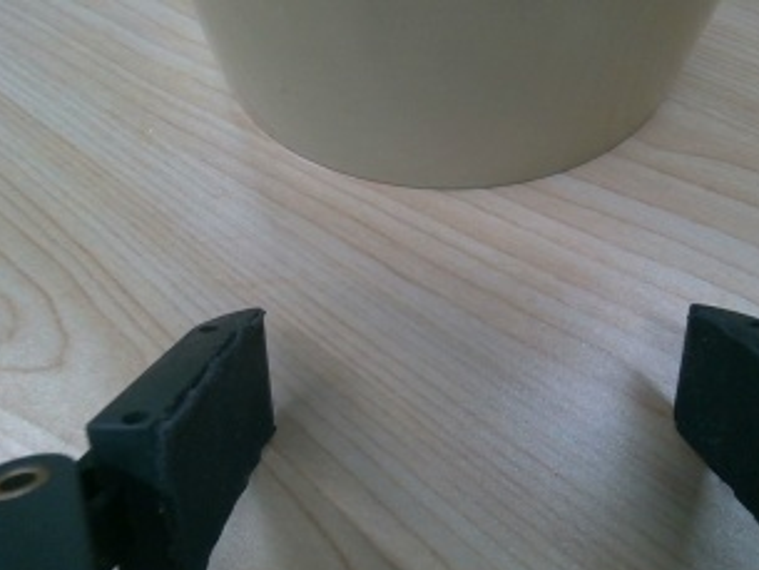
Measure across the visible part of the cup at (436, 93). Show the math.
Actual size ~ 10.4 cm
Edge pixels: (235, 93), (663, 93)
Size in pixels = 663 - 235 = 428 px
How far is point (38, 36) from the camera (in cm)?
15.9
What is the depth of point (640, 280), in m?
0.117
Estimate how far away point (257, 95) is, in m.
0.126
